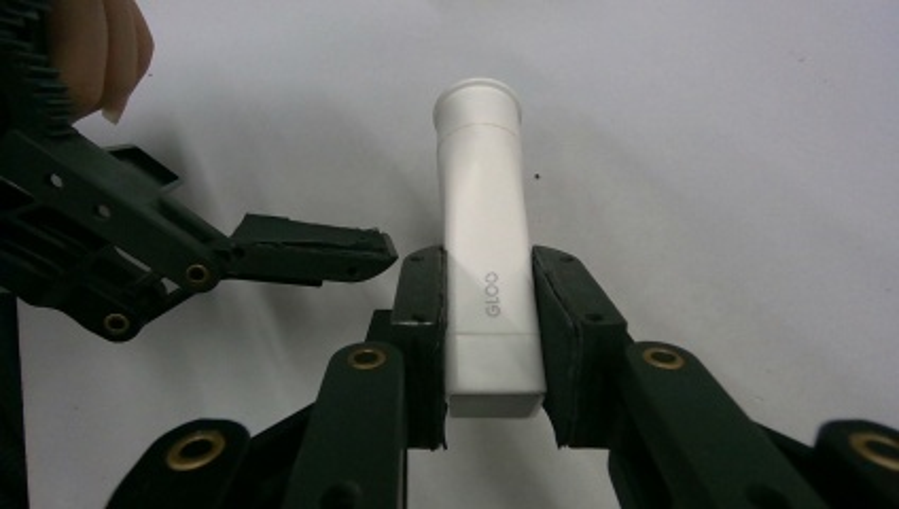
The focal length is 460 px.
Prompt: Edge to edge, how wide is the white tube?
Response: 1.6 centimetres

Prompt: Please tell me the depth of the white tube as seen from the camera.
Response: 8.6 centimetres

